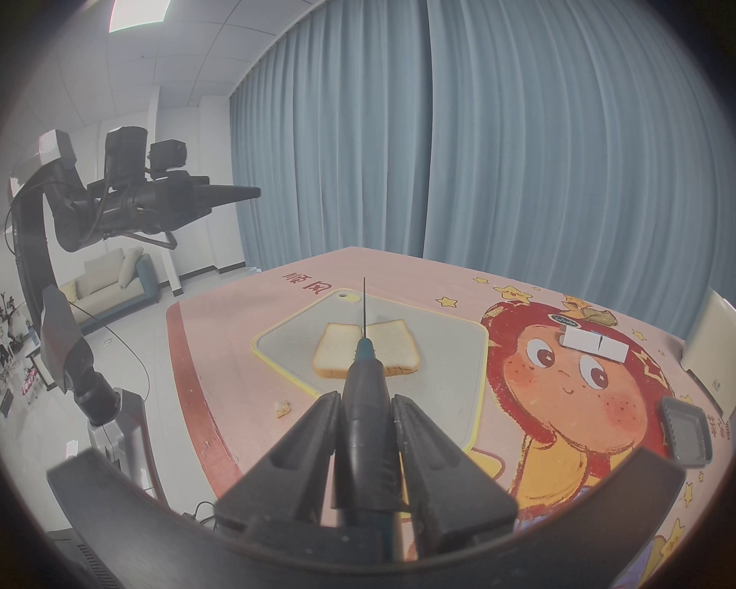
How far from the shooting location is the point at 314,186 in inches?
54.88

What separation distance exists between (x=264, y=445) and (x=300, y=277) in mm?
352

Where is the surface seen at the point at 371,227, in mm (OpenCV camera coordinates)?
(26, -417, 1230)

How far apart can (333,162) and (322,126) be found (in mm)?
294

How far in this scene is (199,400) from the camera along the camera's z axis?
14.4 cm

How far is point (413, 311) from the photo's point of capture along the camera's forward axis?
0.959 feet

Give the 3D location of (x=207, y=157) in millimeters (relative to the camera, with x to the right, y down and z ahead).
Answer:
(-2357, -2009, 2077)

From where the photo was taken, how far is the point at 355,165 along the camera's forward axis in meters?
1.14

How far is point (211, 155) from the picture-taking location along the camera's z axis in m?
2.10

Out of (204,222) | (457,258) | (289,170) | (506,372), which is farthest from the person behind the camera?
(204,222)

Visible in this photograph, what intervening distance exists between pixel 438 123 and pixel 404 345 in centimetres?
103.2

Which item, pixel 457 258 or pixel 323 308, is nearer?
pixel 323 308

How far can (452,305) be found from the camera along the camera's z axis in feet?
1.03

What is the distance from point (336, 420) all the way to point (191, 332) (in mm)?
301

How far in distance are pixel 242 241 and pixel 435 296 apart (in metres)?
3.30

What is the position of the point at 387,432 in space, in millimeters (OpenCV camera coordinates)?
(8, 57, 71)

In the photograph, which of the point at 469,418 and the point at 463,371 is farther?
the point at 463,371

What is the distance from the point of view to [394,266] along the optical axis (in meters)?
0.49

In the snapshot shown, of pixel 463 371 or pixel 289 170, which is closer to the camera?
pixel 463 371

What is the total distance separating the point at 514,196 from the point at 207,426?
1.10 meters

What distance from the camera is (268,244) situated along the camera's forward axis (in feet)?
7.17

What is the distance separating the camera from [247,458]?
0.11m

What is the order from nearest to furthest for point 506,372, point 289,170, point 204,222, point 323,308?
point 506,372, point 323,308, point 289,170, point 204,222
